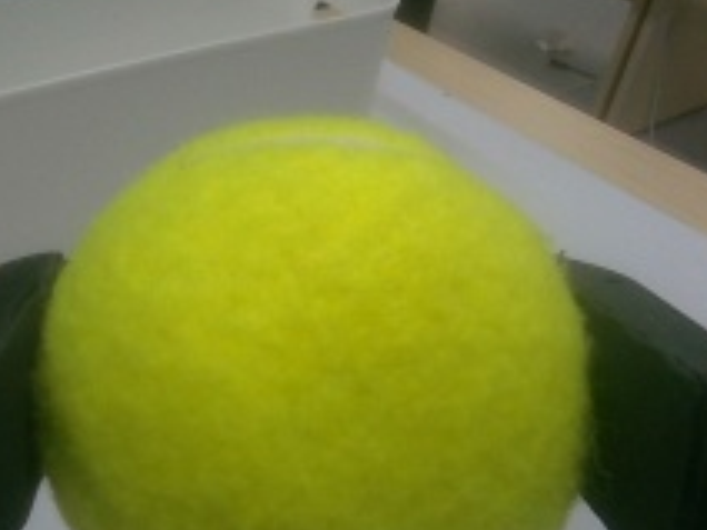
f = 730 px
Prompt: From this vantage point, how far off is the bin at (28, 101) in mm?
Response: approx. 234 mm

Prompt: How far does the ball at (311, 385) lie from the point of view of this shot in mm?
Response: approx. 56 mm

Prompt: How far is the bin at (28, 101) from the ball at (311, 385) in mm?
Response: approx. 218 mm

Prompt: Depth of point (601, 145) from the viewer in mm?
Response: approx. 500 mm

